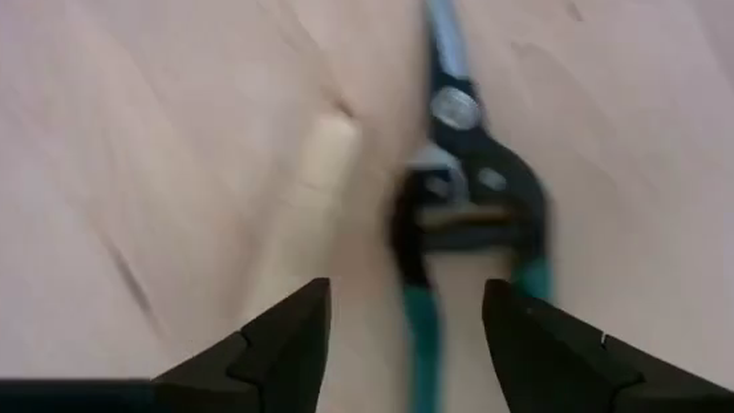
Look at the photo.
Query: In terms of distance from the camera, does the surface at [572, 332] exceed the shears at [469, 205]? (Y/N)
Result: N
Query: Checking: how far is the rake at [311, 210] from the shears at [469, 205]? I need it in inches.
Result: roughly 1.9 inches
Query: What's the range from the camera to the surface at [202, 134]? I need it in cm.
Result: roughly 13.3 centimeters
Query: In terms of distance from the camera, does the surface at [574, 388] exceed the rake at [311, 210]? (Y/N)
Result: N
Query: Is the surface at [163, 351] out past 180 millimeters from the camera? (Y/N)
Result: N
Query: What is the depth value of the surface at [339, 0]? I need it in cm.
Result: roughly 12.7 centimeters
